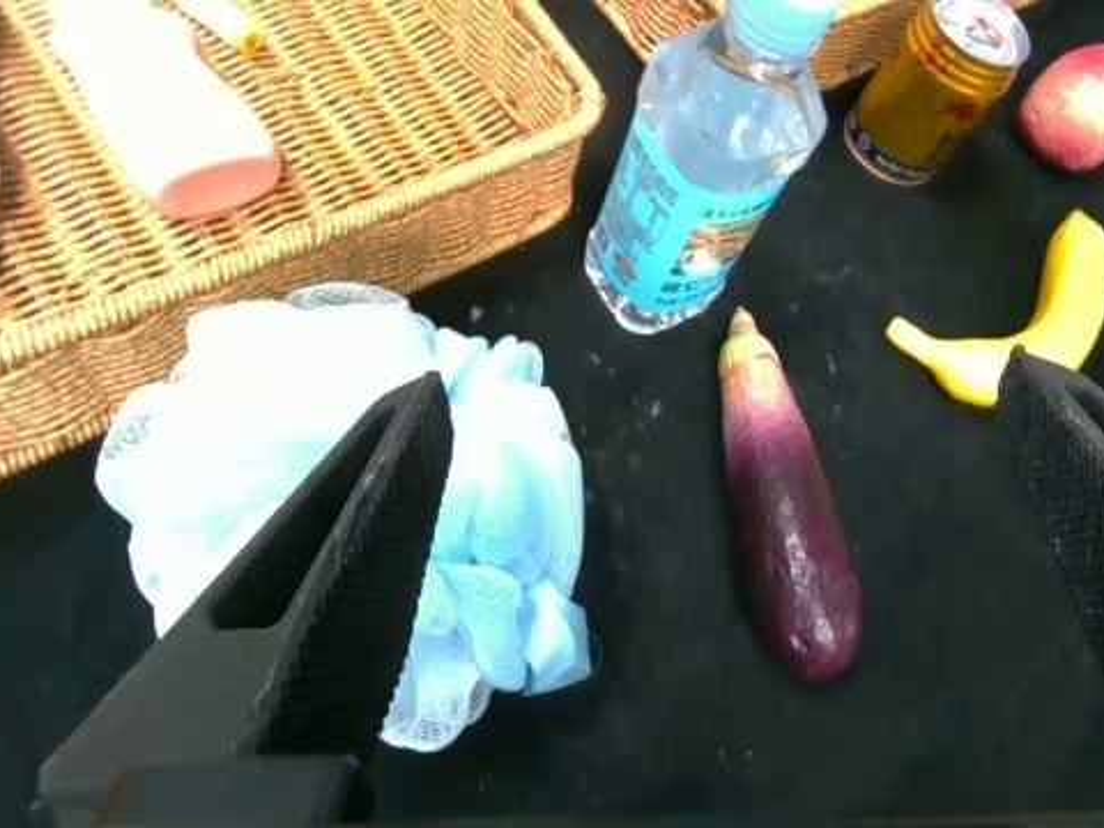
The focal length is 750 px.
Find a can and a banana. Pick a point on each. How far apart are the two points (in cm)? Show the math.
Can: at (946, 72), depth: about 38.8 cm
Banana: at (967, 359), depth: about 37.9 cm
Gap across the image: about 15.2 cm
Depth gap = 38.8 - 37.9 = 0.9 cm
Total distance = sqrt(gap across the image^2 + depth gap^2) = sqrt(15.2^2 + 0.9^2) = 15.2 cm
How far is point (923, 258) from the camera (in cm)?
43.0
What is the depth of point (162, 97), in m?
0.285
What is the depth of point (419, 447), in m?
0.112
